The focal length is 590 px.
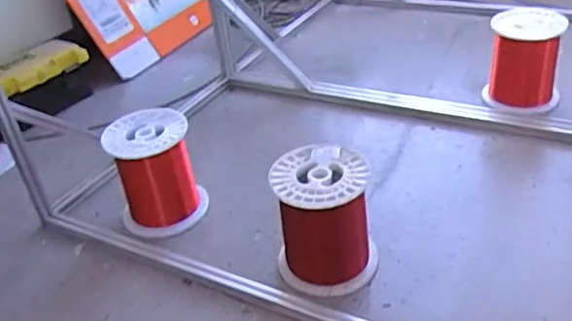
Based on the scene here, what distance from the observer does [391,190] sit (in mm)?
1441

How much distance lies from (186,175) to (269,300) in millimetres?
369

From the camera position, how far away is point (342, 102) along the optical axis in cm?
183.5

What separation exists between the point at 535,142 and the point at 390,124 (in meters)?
0.390

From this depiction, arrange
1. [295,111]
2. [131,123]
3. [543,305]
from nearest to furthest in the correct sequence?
[543,305], [131,123], [295,111]

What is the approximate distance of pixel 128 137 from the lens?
4.378 ft

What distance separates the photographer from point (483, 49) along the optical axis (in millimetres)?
1972

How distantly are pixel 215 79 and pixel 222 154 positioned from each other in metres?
0.387

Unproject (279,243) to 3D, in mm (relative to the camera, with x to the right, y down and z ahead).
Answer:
(-14, 186, 1326)

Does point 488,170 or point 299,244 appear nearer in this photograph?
point 299,244

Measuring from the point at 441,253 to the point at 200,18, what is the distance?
1402 mm

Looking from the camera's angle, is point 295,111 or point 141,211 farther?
point 295,111

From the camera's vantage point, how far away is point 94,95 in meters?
2.023

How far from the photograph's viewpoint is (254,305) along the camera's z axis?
3.861 feet

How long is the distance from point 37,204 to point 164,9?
112.2 cm

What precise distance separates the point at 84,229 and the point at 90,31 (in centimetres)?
86.0

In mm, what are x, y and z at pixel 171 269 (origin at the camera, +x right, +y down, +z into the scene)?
(-247, 237, 1280)

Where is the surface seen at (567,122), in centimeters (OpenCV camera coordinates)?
(76.7, -10.5, 161.1)

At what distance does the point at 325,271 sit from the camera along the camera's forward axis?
1215 millimetres

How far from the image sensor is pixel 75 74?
6.420ft

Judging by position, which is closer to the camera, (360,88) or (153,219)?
(153,219)

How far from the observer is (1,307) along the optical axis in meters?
1.222

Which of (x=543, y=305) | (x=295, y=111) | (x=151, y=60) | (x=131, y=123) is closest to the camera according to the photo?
(x=543, y=305)
